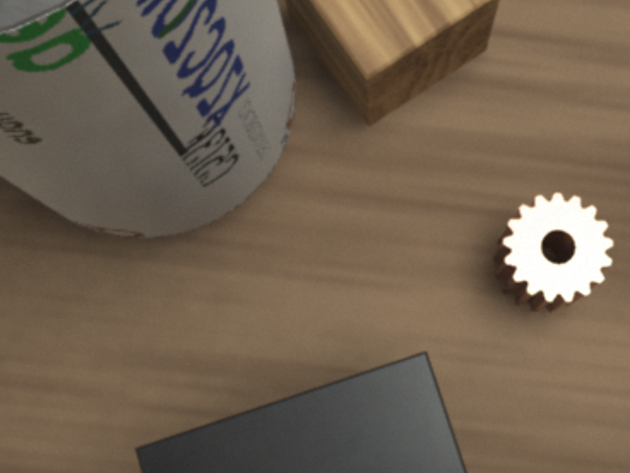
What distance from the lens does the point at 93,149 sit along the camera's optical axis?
0.529 feet

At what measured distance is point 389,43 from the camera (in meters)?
0.202

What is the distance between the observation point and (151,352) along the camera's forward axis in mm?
228

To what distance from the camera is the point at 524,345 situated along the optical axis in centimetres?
22.2

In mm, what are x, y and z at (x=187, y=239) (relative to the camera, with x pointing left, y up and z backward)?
(28, -1, -232)

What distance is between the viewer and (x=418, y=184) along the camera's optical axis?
9.09 inches

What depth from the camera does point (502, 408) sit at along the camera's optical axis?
22.0 centimetres

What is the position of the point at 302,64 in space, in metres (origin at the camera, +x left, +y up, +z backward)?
(0.003, 0.040, -0.238)

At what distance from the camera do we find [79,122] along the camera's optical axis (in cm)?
14.9

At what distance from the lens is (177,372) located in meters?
0.227
